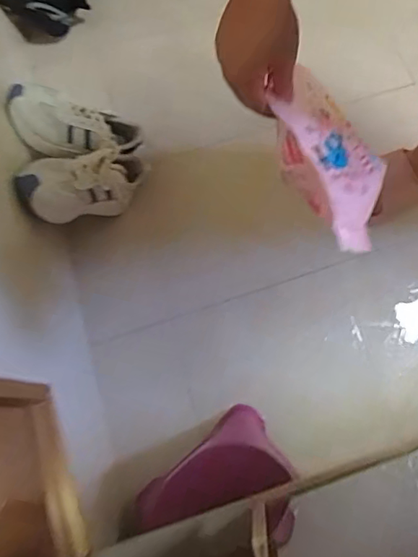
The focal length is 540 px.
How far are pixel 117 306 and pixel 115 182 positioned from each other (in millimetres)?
230

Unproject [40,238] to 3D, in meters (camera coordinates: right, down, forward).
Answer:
(-0.284, -0.073, 0.928)

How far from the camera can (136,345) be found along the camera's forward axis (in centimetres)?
99.0

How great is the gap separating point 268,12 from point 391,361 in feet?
2.168

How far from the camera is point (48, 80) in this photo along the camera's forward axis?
3.593 ft

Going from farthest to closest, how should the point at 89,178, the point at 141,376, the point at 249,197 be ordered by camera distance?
the point at 249,197 > the point at 141,376 > the point at 89,178

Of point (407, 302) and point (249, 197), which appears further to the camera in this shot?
point (249, 197)

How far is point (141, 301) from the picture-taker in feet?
3.343

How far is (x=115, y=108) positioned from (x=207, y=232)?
37.1 centimetres

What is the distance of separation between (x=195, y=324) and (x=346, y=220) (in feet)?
1.793

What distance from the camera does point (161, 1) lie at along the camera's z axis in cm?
125.2

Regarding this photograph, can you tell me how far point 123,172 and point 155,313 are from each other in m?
0.264

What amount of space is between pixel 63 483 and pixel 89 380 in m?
0.338

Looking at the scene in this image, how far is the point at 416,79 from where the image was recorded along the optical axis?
1.068 metres

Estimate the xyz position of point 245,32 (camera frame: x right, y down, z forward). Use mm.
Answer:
(31, -213, 442)

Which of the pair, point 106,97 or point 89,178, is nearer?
point 89,178

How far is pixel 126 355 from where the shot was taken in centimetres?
98.2

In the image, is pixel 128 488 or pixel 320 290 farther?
pixel 320 290

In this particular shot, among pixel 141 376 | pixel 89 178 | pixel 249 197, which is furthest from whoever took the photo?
pixel 249 197

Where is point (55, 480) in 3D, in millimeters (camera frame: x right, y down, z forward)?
(-158, 202, 612)

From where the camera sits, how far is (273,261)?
1038 millimetres

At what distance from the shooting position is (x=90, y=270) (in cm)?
101.4

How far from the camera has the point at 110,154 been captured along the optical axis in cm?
90.0
